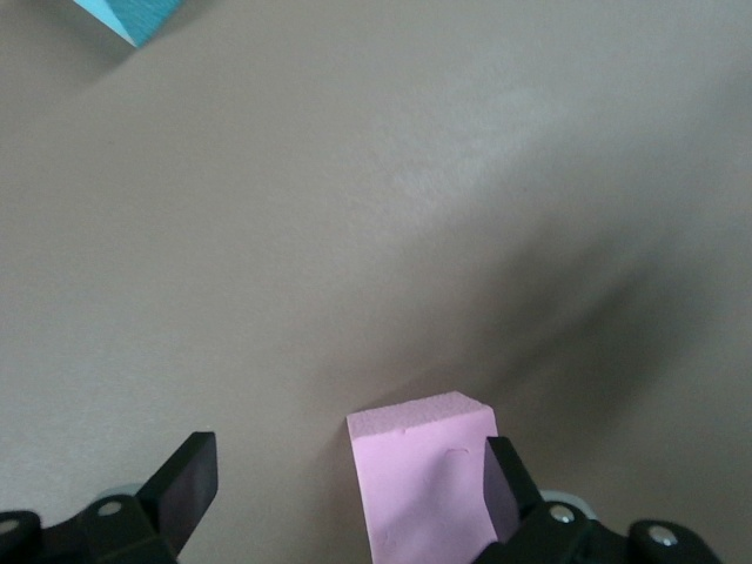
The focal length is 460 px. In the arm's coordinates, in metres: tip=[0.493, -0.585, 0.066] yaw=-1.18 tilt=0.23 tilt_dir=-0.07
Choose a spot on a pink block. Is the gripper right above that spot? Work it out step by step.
Pink block: at (416, 449)
Spot straight below the gripper: (349, 448)
Offset right in the picture: about 0.027 m
Offset up in the picture: about -0.001 m
Picture right, in the arm's axes = (cos(yaw), sin(yaw)) = (cos(-1.18), sin(-1.18)) = (0.381, -0.925)
Picture up, in the arm's axes = (-sin(yaw), cos(yaw)) = (0.925, 0.381)
Move = offset right * picture right + offset up * picture up = 0.027 * (0.381, -0.925) + (-0.001) * (0.925, 0.381) = (0.009, -0.025) m
New position = tip + move = (0.493, -0.585) + (0.009, -0.025) = (0.502, -0.610) m
Length of the move = sqrt(0.009^2 + (-0.025)^2) = 0.027 m
Lined up (within 0.02 m)? 0.027 >= 0.02, so no
